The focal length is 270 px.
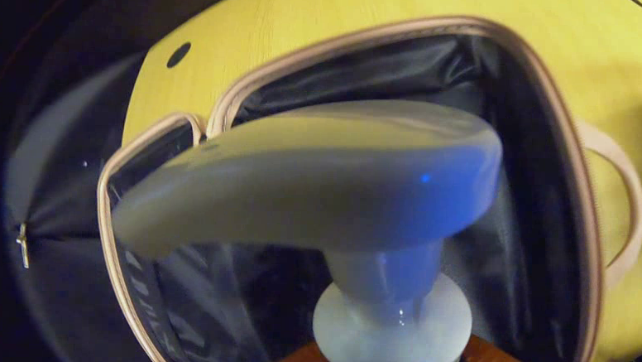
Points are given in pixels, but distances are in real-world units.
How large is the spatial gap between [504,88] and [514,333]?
22.9cm

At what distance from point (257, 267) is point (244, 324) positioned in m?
0.065

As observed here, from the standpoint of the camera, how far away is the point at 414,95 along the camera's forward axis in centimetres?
19.8

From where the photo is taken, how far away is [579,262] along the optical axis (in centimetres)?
9.8

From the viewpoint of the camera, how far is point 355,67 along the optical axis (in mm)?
182

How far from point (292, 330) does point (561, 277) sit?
0.729 feet

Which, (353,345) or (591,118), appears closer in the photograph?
(353,345)

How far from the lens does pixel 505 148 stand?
0.165 m

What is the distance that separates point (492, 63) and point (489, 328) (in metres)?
0.243

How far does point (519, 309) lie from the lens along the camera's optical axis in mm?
147

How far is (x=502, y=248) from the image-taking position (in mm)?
161

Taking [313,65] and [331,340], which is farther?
[313,65]

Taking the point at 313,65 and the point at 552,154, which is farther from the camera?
the point at 313,65

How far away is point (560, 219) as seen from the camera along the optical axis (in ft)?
0.382

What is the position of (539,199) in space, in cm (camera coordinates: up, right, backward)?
(-1.0, 14.3, -13.4)

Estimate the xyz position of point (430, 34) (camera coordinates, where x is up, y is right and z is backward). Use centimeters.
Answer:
(11.9, 6.4, -15.0)

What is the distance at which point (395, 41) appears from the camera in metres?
0.160
